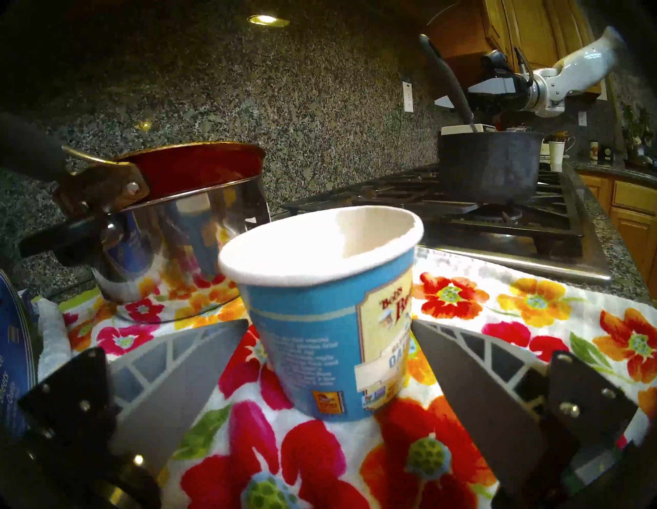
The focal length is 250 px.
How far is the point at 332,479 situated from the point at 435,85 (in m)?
1.42

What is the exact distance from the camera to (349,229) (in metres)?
0.14

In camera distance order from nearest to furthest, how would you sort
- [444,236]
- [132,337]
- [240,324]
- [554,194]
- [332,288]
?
[332,288] → [240,324] → [132,337] → [444,236] → [554,194]

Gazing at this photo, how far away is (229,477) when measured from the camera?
8.6 centimetres

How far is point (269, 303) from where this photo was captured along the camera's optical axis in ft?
0.25

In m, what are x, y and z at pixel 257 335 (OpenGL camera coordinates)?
(-0.050, -0.057, -0.174)

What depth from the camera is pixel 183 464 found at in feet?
0.30

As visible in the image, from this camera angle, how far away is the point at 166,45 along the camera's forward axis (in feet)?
1.11

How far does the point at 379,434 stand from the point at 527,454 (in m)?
0.07

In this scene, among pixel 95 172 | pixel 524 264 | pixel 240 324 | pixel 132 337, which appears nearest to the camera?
pixel 240 324

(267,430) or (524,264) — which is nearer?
(267,430)

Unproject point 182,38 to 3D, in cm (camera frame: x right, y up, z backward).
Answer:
(-25.8, 38.5, -35.3)

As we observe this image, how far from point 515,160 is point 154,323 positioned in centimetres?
44.0

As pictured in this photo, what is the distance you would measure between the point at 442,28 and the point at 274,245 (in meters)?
1.26

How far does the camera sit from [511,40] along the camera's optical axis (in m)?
1.12

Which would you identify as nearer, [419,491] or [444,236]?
[419,491]

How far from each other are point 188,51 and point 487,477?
619 mm

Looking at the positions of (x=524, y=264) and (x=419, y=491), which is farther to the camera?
(x=524, y=264)

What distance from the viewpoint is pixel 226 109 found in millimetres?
448

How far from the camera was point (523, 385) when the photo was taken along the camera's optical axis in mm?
56

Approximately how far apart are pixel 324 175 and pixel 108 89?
0.50m

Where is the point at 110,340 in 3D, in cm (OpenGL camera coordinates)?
(-17.3, -6.8, -17.0)

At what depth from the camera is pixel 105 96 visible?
298mm
